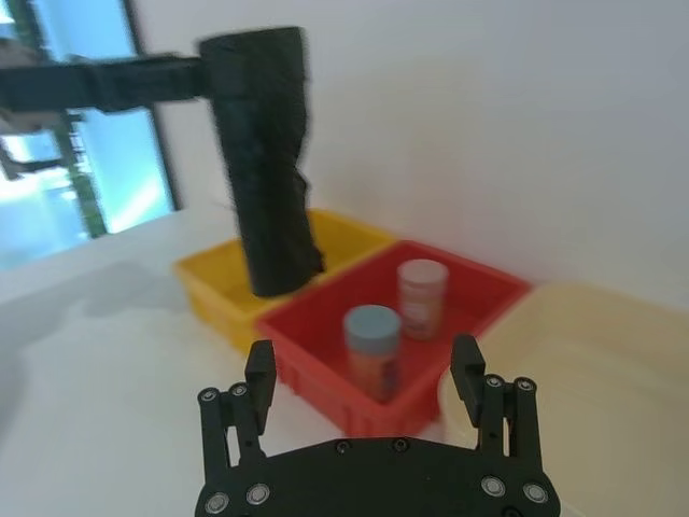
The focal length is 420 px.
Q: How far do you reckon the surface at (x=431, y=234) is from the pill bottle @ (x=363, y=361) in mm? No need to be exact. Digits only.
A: 234
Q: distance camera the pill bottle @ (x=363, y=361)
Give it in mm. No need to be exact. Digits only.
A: 378
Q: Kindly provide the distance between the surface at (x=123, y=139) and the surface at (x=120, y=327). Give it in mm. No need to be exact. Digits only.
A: 917
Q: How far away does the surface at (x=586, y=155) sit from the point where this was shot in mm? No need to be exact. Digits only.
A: 394
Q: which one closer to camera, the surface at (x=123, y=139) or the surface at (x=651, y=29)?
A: surface at (x=651, y=29)
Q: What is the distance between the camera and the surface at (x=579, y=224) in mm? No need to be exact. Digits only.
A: 423
